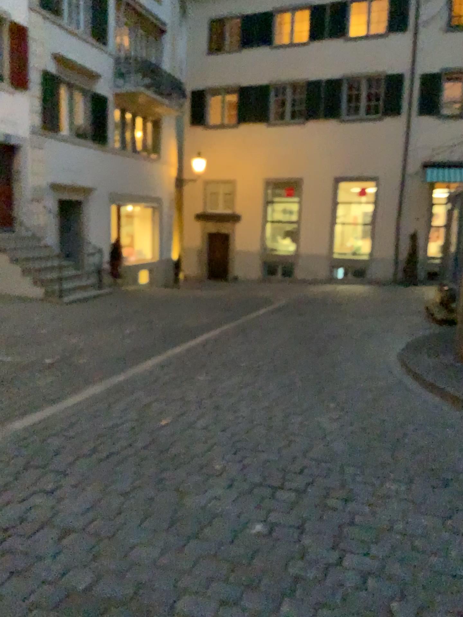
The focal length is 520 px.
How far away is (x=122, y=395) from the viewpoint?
4.47m

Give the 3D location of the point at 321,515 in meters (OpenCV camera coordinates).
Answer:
(0.45, 1.07, 2.61)

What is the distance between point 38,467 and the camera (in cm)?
303

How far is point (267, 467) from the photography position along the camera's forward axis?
10.3 ft

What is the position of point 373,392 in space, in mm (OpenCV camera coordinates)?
(1308, 833, 4754)

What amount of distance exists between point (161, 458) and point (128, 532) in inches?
32.9

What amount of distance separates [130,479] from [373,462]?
59.1 inches

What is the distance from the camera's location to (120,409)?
409cm

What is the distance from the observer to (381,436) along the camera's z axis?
372 cm

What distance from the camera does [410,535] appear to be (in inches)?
97.4

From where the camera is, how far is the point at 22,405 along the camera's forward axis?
4.09m

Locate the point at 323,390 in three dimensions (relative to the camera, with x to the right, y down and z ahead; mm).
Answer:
(849, 814, 4773)

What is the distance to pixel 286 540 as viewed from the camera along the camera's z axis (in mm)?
2385

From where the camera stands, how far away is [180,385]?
4828 mm

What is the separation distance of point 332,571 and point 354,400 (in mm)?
2458

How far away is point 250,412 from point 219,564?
6.51ft

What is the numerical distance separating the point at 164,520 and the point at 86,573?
484mm
